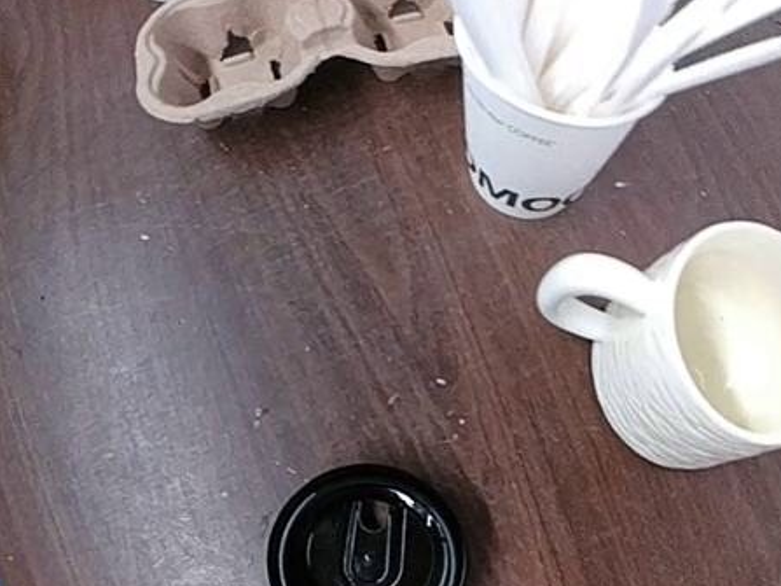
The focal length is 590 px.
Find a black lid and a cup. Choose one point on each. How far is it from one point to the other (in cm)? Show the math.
Black lid: at (366, 550), depth ≈ 26.5 cm
Cup: at (718, 347), depth ≈ 26.8 cm
Offset across the image ≈ 20.4 cm
Depth offset = 26.8 - 26.5 = 0.3 cm
Straight-line distance = sqrt(offset across the image^2 + depth offset^2) = sqrt(20.4^2 + 0.3^2) = 20.4 cm
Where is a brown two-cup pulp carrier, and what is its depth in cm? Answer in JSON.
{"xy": [233, 46], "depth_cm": 32.3}
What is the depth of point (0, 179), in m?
0.331
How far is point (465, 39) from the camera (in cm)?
19.4
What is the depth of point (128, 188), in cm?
31.9
